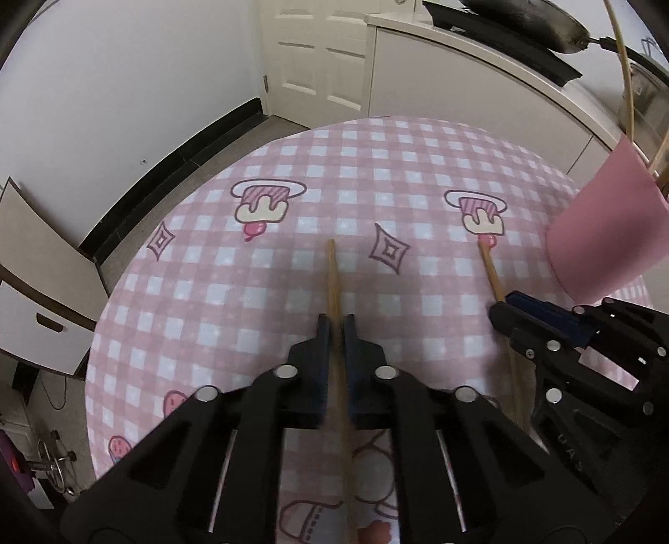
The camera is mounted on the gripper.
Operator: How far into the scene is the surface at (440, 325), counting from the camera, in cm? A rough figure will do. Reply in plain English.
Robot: Looking through the camera, the surface at (440, 325) is about 13 centimetres away.
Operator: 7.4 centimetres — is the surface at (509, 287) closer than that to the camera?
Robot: no
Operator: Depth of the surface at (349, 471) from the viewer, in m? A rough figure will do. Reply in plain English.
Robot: The depth of the surface at (349, 471) is 0.09 metres.
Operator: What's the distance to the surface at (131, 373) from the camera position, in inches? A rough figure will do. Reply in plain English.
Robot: The depth of the surface at (131, 373) is 4 inches.
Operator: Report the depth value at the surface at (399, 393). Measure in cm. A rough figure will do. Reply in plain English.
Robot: The distance from the camera to the surface at (399, 393) is 7 centimetres.
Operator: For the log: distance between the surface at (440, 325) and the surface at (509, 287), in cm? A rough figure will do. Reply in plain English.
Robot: The vector from the surface at (440, 325) to the surface at (509, 287) has a length of 6 centimetres.
